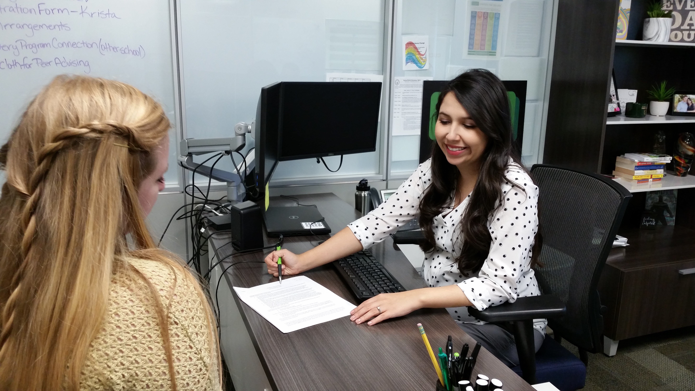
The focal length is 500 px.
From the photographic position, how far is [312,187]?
2.61 metres

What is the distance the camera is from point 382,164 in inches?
108

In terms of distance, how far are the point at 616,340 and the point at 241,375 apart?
181 cm

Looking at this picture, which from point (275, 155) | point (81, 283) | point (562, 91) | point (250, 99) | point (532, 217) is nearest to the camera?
point (81, 283)

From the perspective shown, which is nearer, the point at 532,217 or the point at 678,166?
the point at 532,217

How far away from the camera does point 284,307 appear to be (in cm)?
127

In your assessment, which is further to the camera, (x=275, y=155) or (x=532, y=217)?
(x=275, y=155)

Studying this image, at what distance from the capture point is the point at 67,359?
0.70 m

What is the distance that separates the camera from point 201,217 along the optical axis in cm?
207

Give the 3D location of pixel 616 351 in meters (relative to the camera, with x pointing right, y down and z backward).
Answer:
(1.35, 0.78, -2.53)

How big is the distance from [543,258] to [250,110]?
1479 mm

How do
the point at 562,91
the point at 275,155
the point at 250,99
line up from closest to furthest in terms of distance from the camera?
the point at 275,155 → the point at 250,99 → the point at 562,91

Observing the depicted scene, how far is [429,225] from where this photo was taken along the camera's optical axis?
162cm

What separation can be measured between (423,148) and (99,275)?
1.97 metres

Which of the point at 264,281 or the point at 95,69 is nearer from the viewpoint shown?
the point at 264,281

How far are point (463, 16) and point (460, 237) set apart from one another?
1.67m

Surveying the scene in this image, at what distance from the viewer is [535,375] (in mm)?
1360

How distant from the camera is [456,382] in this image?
875mm

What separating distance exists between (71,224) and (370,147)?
5.76 ft

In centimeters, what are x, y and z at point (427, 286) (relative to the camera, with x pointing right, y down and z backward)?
(23, 26, -145)

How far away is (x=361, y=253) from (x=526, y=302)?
528 millimetres

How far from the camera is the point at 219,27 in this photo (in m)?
2.28

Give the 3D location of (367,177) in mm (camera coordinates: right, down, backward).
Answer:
(112, -96, -2744)
